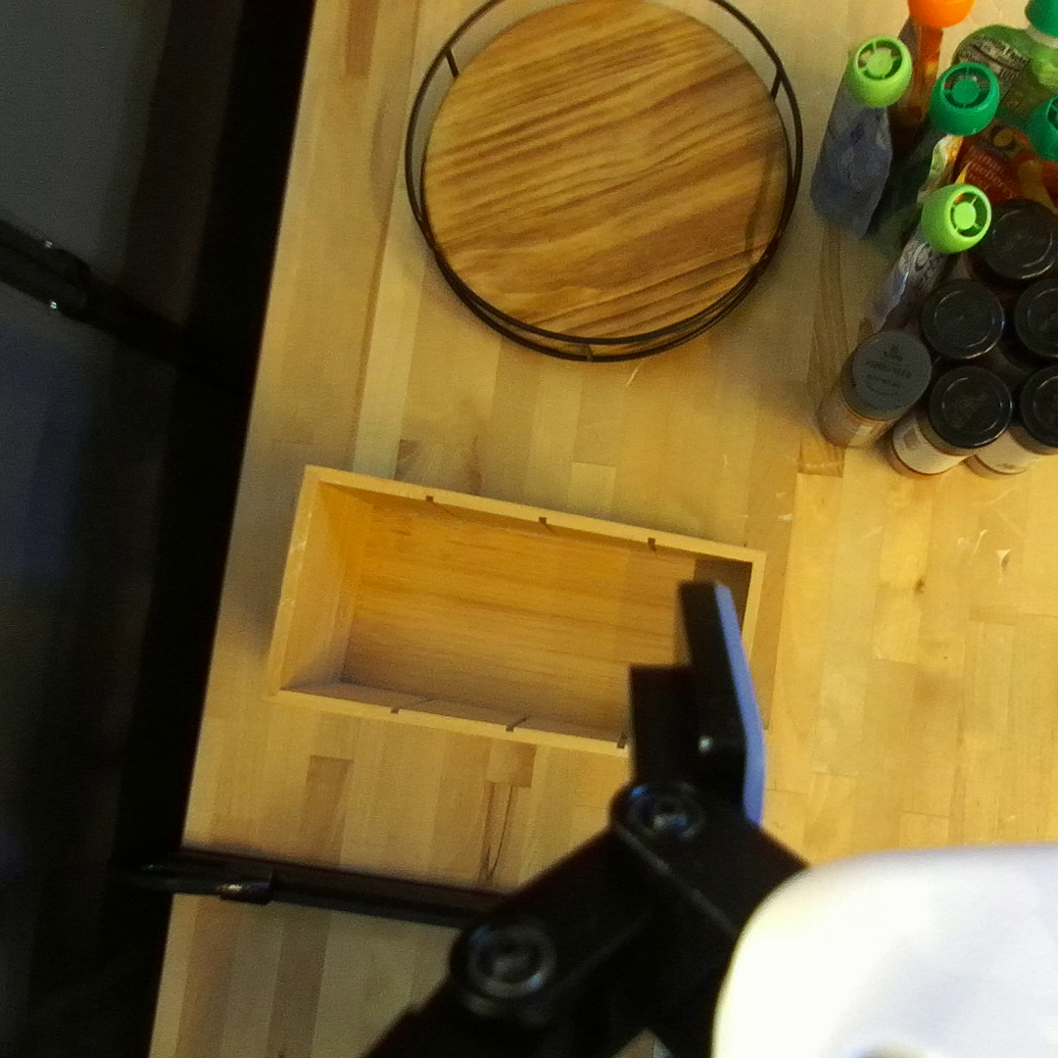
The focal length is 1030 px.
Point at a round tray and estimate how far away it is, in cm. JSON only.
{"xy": [601, 145], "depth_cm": 64.2}
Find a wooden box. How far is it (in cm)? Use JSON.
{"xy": [477, 607], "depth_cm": 63.9}
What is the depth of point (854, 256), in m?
0.651
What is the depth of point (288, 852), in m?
0.641
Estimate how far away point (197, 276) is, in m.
0.892
